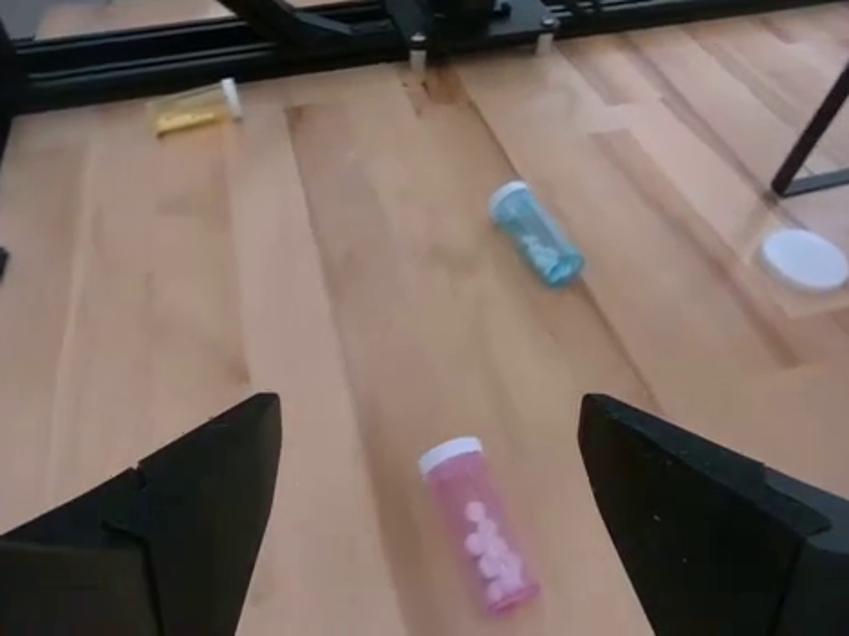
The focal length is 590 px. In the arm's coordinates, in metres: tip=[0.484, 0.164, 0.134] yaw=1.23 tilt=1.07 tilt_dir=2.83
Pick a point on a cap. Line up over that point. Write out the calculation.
Cap: pixel (802, 259)
Spot straight below the gripper: (429, 613)
Gap right in the image ≈ 0.217 m
Gap up in the image ≈ 0.179 m
Image right, in the arm's axes = (cos(yaw), sin(yaw)) = (cos(1.23), sin(1.23)) = (0.334, 0.942)
Image up, in the arm's axes = (-sin(yaw), cos(yaw)) = (-0.942, 0.334)
Move = gap right * image right + gap up * image up = 0.217 * (0.334, 0.942) + 0.179 * (-0.942, 0.334) = (-0.096, 0.264) m
Target = tip + move = (0.484, 0.164) + (-0.096, 0.264) = (0.388, 0.428) m
Length of the move = sqrt((-0.096)^2 + 0.264^2) = 0.281 m
Lined up to begin with (within 0.02 m)? 0.281 >= 0.02, so no
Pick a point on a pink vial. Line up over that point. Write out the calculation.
Pink vial: pixel (477, 526)
Spot straight below the gripper: (429, 613)
Gap right in the image ≈ 0.020 m
Gap up in the image ≈ 0.030 m
Image right, in the arm's axes = (cos(yaw), sin(yaw)) = (cos(1.23), sin(1.23)) = (0.334, 0.942)
Image up, in the arm's axes = (-sin(yaw), cos(yaw)) = (-0.942, 0.334)
Move = gap right * image right + gap up * image up = 0.020 * (0.334, 0.942) + 0.030 * (-0.942, 0.334) = (-0.022, 0.029) m
Target = tip + move = (0.484, 0.164) + (-0.022, 0.029) = (0.462, 0.193) m
Length of the move = sqrt((-0.022)^2 + 0.029^2) = 0.036 m
Lined up to begin with (within 0.02 m)? 0.036 >= 0.02, so no
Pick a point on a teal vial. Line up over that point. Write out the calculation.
Teal vial: pixel (535, 233)
Spot straight below the gripper: (429, 613)
Gap right in the image ≈ 0.068 m
Gap up in the image ≈ 0.189 m
Image right, in the arm's axes = (cos(yaw), sin(yaw)) = (cos(1.23), sin(1.23)) = (0.334, 0.942)
Image up, in the arm's axes = (-sin(yaw), cos(yaw)) = (-0.942, 0.334)
Move = gap right * image right + gap up * image up = 0.068 * (0.334, 0.942) + 0.189 * (-0.942, 0.334) = (-0.155, 0.127) m
Target = tip + move = (0.484, 0.164) + (-0.155, 0.127) = (0.329, 0.291) m
Length of the move = sqrt((-0.155)^2 + 0.127^2) = 0.200 m
Lined up to begin with (within 0.02 m)? 0.200 >= 0.02, so no
